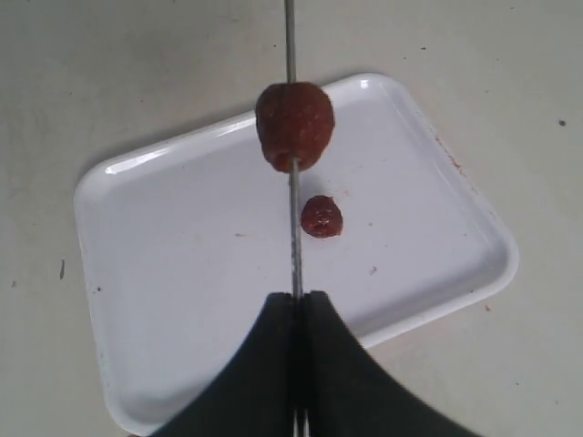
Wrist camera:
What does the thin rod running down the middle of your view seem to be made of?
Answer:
It seems to be made of metal.
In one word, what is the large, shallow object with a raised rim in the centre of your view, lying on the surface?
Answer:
Tray
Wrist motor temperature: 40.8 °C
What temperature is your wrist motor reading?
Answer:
40.8 °C
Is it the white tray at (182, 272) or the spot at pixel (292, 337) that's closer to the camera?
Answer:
spot at pixel (292, 337)
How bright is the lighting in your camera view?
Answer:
The lighting is rather dim and soft, with no harsh glare.
